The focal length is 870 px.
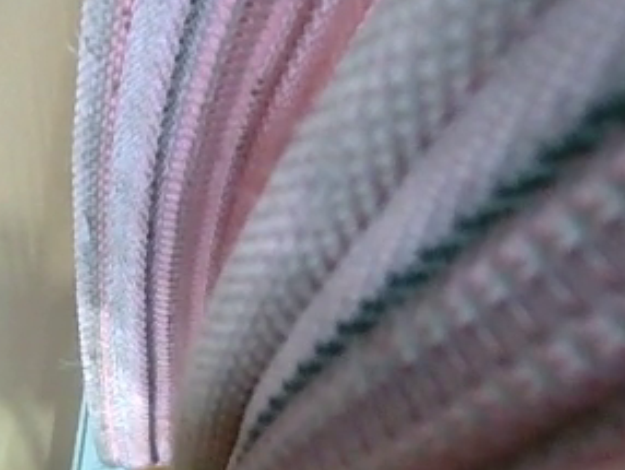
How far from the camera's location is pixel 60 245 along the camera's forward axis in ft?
2.238

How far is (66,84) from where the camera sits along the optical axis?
653mm

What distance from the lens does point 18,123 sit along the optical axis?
2.086 feet

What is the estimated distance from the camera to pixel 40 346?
0.691m

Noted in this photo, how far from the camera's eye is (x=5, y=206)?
2.113ft

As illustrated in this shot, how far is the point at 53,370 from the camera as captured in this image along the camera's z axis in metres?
0.704
